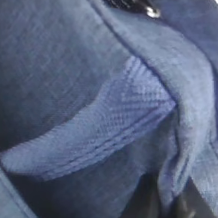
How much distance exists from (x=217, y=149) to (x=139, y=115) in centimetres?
3.8

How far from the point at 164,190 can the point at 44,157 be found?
0.139ft

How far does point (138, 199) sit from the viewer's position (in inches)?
3.88

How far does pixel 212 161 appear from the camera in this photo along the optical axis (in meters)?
0.12

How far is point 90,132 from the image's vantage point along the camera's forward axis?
4.46 inches

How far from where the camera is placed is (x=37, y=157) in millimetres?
124

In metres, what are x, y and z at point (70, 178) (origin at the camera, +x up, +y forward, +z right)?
(-0.024, 0.133, -0.013)

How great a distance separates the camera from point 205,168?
0.12m

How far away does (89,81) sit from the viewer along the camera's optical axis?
0.12 meters

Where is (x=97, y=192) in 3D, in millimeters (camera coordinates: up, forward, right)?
(-28, 128, -4)

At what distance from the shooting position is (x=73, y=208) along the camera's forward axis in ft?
0.44

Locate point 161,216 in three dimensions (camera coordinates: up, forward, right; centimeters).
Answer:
(-2.8, 9.7, 1.4)

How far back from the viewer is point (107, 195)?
126mm

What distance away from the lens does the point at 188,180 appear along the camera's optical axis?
11.0 cm

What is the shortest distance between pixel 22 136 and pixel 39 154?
0.099 feet
